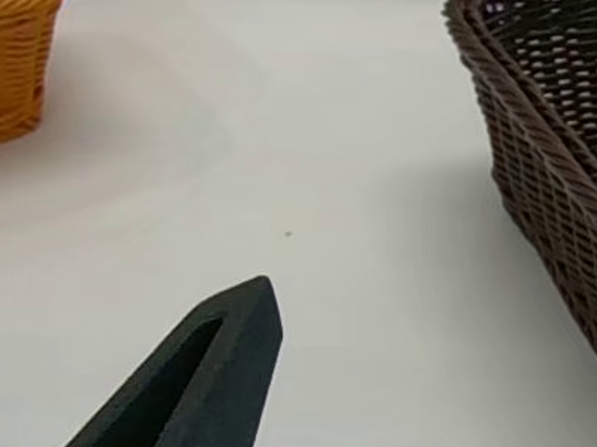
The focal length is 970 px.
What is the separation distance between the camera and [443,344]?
391 mm

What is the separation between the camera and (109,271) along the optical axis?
46.9 centimetres

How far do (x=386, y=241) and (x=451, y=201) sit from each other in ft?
0.157

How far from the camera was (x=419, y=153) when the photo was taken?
53.6cm

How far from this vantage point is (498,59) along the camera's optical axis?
1.308 feet

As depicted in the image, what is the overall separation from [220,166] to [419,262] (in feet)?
0.468

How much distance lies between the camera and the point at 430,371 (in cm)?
37.8

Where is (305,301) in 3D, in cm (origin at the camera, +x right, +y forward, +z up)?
(0.4, 43.0, -3.4)

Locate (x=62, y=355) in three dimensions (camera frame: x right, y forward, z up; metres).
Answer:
(-0.090, 0.418, -0.054)

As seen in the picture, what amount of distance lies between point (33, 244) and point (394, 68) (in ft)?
0.833

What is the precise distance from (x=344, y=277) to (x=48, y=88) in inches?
11.10

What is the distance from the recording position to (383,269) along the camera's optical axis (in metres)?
0.443

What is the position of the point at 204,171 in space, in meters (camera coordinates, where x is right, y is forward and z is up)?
(-0.045, 0.542, 0.026)

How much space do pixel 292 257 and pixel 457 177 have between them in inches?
4.12

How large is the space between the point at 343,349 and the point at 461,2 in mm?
167

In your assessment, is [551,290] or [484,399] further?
[551,290]

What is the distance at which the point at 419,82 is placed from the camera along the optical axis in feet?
2.022

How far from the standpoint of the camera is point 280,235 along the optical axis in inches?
18.83

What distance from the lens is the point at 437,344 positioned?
0.392 metres
